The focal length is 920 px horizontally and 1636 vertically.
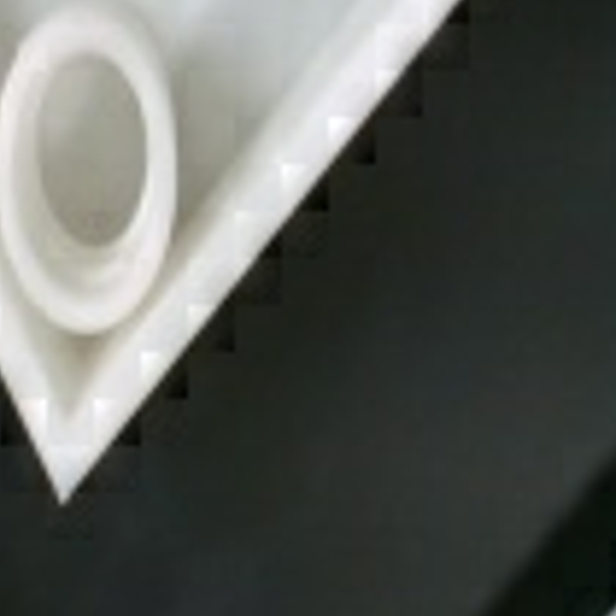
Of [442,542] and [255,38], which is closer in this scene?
[255,38]

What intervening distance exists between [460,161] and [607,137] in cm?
3.0

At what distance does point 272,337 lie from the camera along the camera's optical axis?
198 mm

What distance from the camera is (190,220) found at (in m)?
0.188

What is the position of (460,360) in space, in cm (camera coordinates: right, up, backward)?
(3.3, -0.7, -20.5)

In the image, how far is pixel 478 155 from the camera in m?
0.199

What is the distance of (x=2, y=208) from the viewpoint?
0.162m

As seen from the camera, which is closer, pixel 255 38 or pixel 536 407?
pixel 255 38

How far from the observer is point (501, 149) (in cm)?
20.0

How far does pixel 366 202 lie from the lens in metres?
0.197

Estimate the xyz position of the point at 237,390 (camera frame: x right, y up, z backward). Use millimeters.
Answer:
(-15, -10, -198)

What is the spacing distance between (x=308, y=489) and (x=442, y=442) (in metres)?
0.030

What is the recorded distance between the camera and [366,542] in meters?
0.208

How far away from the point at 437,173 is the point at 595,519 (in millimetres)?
59

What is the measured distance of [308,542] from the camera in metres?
0.206

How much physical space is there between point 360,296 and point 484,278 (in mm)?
26
